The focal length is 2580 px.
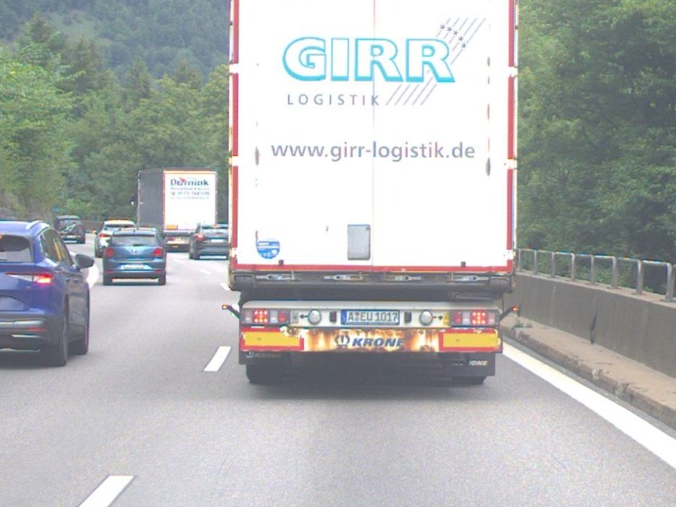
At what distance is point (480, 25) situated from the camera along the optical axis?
72.6ft

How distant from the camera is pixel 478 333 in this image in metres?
22.2

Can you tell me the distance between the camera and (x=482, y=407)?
22.6 metres

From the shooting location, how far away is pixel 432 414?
21.8 m

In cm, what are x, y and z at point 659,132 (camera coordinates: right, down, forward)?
(768, -288, 6135)

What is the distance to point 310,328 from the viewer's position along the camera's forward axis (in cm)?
2245

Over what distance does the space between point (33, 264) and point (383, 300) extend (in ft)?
12.6

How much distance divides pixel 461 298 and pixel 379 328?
786mm

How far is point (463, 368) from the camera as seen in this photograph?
78.6 ft

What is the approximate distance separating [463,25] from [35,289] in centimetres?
686

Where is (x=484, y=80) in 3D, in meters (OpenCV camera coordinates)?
(1.25, -1.47, 22.11)

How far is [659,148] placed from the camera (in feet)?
198

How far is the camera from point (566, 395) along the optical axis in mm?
24311

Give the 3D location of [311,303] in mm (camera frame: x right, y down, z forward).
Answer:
(-228, 430, 22381)

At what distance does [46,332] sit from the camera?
27.1m
